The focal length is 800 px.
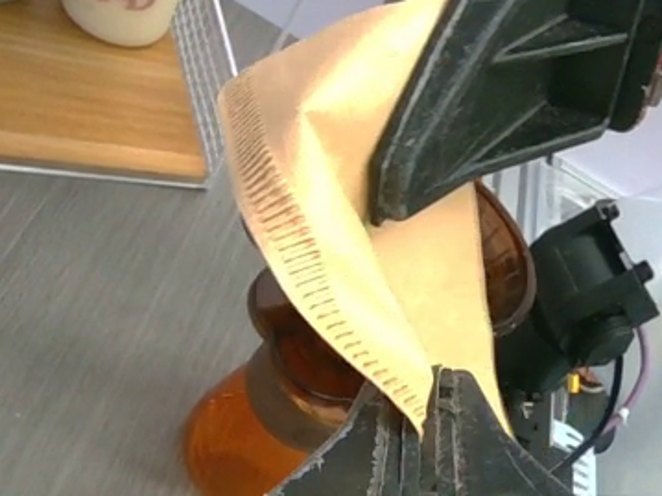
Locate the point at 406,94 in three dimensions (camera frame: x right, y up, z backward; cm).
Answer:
(1.4, 2.7, -14.4)

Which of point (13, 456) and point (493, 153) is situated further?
point (13, 456)

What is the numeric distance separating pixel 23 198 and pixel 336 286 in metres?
0.428

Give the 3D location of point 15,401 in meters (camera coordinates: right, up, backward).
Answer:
(-0.159, -0.079, -0.430)

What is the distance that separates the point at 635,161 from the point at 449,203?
0.718 metres

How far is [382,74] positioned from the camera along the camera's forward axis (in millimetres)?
142

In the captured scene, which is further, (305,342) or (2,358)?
(2,358)

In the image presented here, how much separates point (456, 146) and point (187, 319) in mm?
375

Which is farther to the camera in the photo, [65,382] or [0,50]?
[0,50]

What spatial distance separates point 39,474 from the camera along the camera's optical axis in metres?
0.412

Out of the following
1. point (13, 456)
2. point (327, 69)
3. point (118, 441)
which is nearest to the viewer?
point (327, 69)

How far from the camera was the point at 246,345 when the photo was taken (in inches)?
20.24

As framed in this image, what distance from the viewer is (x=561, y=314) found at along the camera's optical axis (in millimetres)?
500

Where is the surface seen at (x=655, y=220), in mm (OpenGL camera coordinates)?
(206, 18, -484)

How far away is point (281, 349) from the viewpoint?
0.342 m

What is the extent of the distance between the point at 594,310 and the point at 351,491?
0.436 m

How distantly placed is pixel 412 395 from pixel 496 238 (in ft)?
0.832

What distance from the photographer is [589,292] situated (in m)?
0.487

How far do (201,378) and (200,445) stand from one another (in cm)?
5.1

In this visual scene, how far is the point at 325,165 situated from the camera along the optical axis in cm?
13.4

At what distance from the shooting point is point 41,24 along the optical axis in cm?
59.3

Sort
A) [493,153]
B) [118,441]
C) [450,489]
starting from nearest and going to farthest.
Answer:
[450,489] → [493,153] → [118,441]

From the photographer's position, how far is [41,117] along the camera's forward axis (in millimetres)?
541
